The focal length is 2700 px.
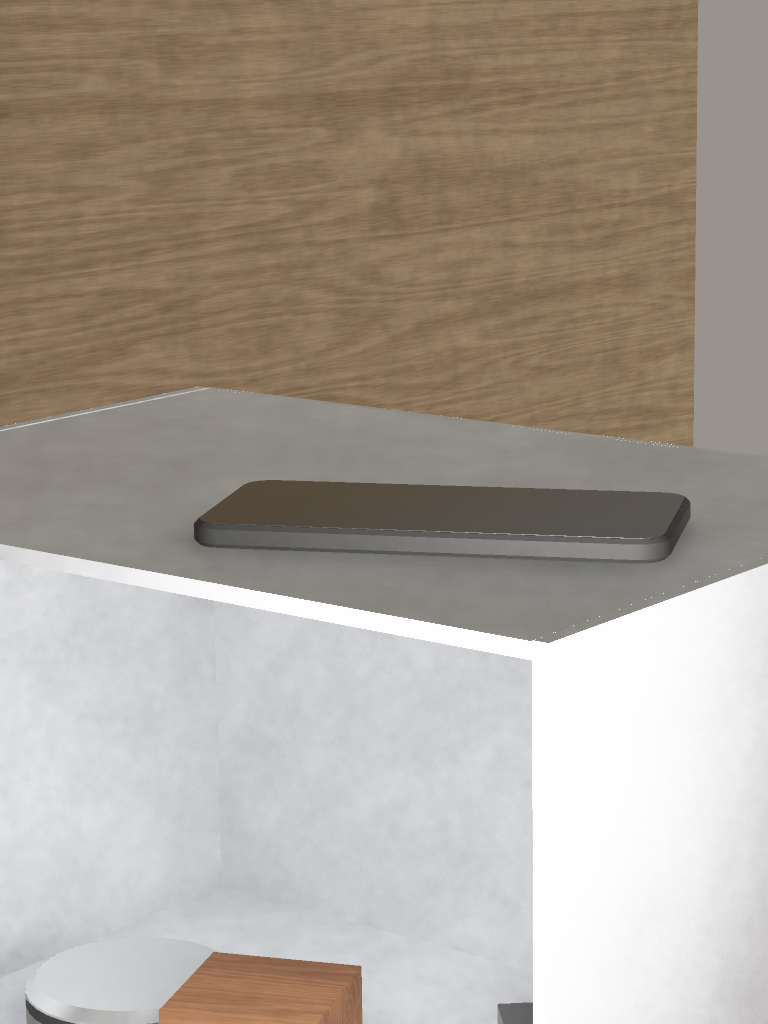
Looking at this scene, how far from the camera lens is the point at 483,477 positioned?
1.004 m

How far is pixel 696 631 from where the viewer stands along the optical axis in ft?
2.723

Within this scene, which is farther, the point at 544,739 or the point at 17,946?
the point at 17,946

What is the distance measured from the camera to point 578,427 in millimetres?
6091

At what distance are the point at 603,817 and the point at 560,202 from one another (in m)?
5.205

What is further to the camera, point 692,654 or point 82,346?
point 82,346

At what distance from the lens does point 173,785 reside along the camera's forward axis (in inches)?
48.12

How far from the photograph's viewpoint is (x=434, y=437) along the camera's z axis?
1084 millimetres

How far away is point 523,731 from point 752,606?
0.943 ft

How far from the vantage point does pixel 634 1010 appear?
2.717 feet

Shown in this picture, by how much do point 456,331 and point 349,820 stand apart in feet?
15.020

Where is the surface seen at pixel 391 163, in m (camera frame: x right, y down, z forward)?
(0.015, -0.713, 5.530)

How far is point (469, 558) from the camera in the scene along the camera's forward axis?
87.4cm

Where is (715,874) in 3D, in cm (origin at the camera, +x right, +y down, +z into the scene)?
(10.5, 11.5, 85.7)

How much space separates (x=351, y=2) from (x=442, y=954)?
14.383 feet

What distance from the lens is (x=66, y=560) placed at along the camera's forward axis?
2.906 ft

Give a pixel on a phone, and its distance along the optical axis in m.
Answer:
(447, 521), 0.891 m

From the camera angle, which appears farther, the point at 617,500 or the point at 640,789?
the point at 617,500
